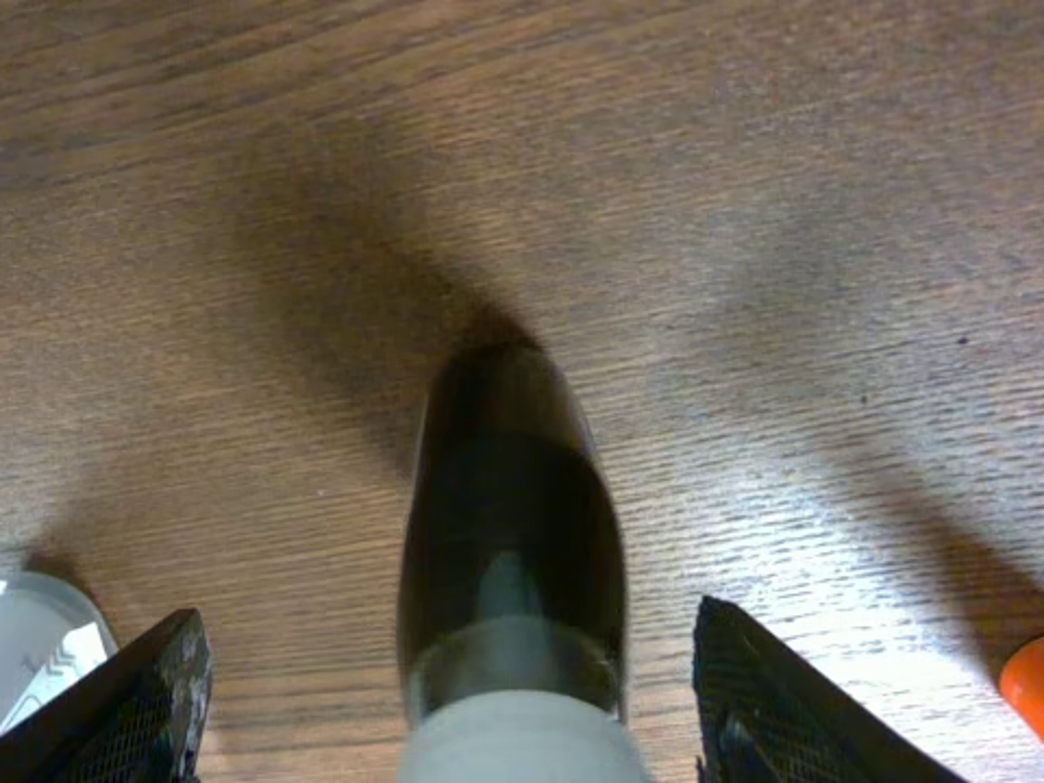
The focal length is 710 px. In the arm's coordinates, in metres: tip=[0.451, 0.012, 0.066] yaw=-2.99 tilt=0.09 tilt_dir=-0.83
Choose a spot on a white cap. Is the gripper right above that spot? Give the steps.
White cap: at (510, 736)
Where the gripper would land: (422, 647)
Offset right in the picture: about 0.010 m
Offset up in the picture: about 0.008 m, ignoring height (the point only appears below the landing spot because of the viewpoint)
Picture right, in the arm's axes = (cos(yaw), sin(yaw)) = (cos(-2.99), sin(-2.99)) = (-0.989, -0.151)
Picture up, in the arm's axes = (-sin(yaw), cos(yaw)) = (0.151, -0.989)
Move = offset right * picture right + offset up * picture up = 0.010 * (-0.989, -0.151) + 0.008 * (0.151, -0.989) = (-0.009, -0.009) m
Goal = tip + move = (0.451, 0.012) + (-0.009, -0.009) = (0.442, 0.003) m
Distance to move = sqrt((-0.009)^2 + (-0.009)^2) = 0.013 m
Lined up (within 0.02 m)? 0.013 < 0.02, so yes
